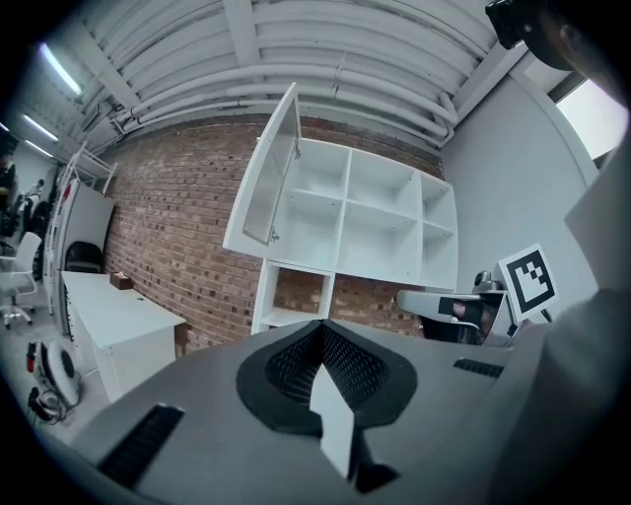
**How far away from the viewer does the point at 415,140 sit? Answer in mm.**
1140

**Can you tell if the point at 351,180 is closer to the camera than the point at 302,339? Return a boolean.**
False

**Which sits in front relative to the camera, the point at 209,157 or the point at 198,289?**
point at 198,289

